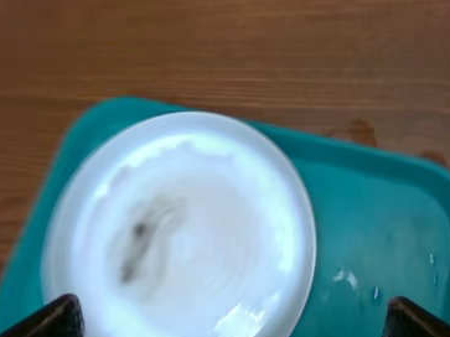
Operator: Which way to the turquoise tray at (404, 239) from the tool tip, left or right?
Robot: Right
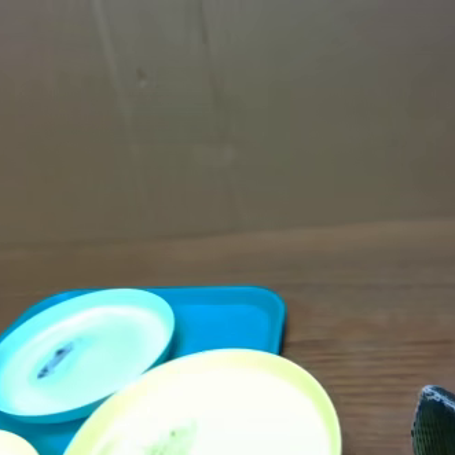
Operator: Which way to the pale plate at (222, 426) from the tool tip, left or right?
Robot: Right
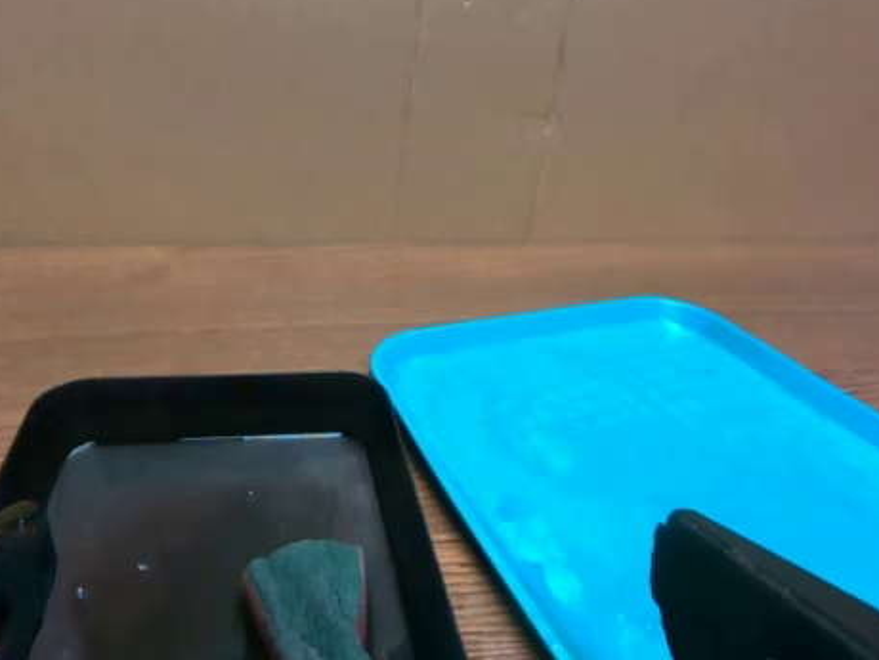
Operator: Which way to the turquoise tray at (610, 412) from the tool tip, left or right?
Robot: Right
